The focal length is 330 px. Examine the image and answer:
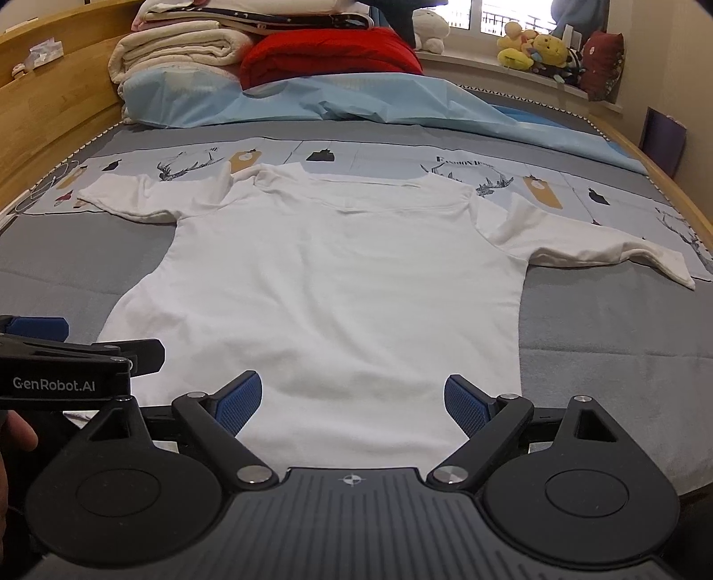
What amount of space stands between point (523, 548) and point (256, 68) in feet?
3.714

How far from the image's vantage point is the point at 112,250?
44.7cm

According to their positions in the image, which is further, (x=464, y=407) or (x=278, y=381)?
(x=278, y=381)

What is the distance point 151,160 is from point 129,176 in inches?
3.33

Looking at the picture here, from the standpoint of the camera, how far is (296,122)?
0.816 metres

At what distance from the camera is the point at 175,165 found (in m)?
0.658

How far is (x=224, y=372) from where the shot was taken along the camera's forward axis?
11.61 inches

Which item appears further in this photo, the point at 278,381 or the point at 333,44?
the point at 333,44

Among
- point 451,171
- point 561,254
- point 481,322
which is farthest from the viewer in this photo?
point 451,171

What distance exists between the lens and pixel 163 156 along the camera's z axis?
0.706 meters

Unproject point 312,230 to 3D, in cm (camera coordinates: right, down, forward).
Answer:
(-5.5, -9.4, 45.2)

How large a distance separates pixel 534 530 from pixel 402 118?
2.990 ft

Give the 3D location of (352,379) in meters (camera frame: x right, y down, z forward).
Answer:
(0.000, 0.072, 0.294)

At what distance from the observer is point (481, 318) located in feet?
1.124

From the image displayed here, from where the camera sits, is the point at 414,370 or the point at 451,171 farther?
the point at 451,171

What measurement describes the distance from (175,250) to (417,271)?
336 millimetres

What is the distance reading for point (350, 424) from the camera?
0.870 feet

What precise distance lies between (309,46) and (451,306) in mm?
860

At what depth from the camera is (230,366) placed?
0.981 feet

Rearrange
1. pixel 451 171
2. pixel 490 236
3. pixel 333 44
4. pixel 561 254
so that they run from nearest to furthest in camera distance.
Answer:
pixel 561 254 → pixel 490 236 → pixel 451 171 → pixel 333 44

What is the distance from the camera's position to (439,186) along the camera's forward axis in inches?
21.49

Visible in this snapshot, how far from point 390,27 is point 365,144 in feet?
2.083

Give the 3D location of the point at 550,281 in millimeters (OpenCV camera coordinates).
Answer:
(263, -23, 388)
